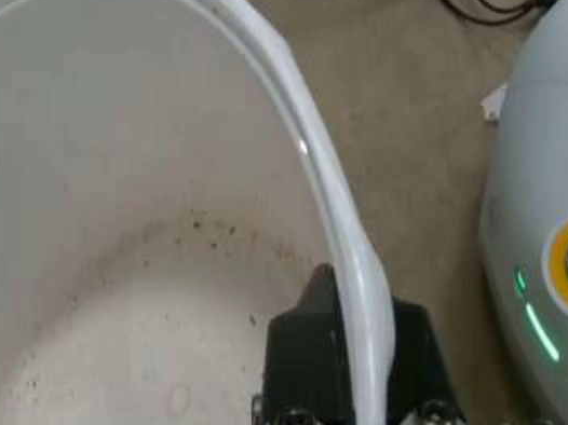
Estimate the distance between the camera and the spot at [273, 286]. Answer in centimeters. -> 21.1cm
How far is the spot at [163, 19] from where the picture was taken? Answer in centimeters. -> 19.6cm
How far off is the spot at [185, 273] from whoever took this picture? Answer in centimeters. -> 23.3cm
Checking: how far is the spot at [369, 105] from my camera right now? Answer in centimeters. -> 101.9cm
